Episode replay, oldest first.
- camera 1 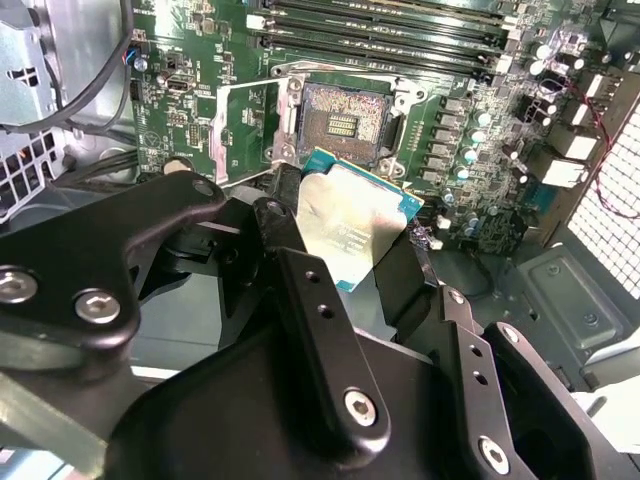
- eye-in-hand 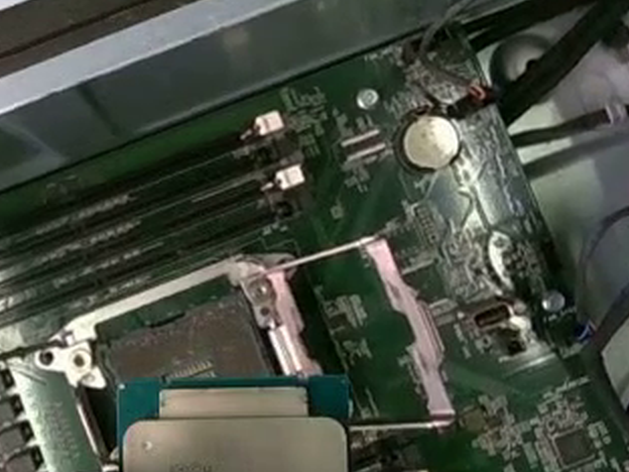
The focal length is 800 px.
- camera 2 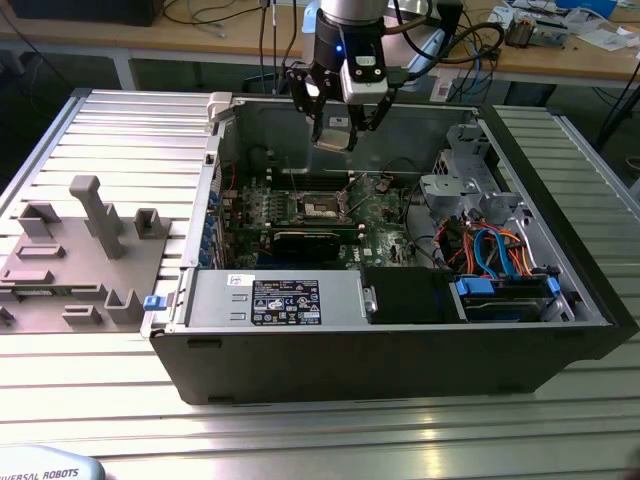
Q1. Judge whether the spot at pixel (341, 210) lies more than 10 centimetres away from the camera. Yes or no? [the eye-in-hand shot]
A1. yes

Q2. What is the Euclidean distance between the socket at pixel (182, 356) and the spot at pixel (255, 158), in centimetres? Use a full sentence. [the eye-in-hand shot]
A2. The distance from the socket at pixel (182, 356) to the spot at pixel (255, 158) is 7.7 centimetres.

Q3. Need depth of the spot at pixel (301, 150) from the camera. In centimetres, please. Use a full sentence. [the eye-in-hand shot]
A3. Seen from the camera, the spot at pixel (301, 150) lies at a depth of 30.0 centimetres.

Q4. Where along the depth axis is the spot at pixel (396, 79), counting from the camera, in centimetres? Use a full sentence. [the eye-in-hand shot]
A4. Relative to the camera, the spot at pixel (396, 79) sits at a depth of 30.5 centimetres.

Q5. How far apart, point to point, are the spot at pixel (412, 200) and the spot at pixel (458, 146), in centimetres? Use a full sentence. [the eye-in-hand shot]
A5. The actual distance between the spot at pixel (412, 200) and the spot at pixel (458, 146) is close to 2.6 centimetres.

